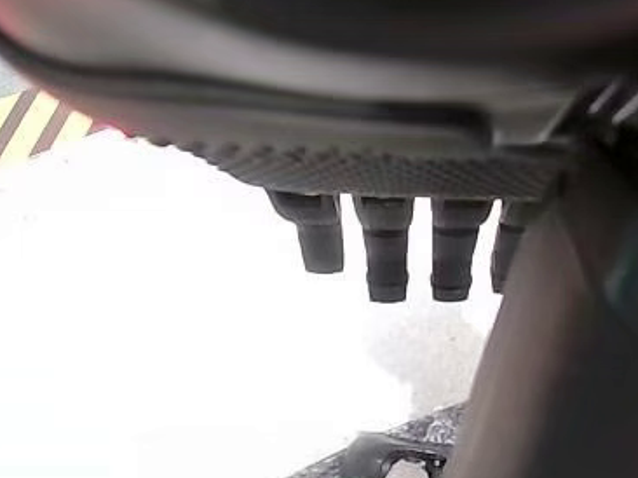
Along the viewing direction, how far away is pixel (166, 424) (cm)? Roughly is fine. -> It's 54cm away.
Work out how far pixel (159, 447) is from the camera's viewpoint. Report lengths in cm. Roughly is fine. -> Roughly 53cm from the viewpoint.
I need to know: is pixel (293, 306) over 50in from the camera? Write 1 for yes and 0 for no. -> 0
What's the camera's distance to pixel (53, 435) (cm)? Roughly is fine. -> It's 56cm away.
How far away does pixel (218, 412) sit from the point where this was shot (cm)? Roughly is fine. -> About 53cm.
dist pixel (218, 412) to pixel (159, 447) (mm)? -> 66mm or so.
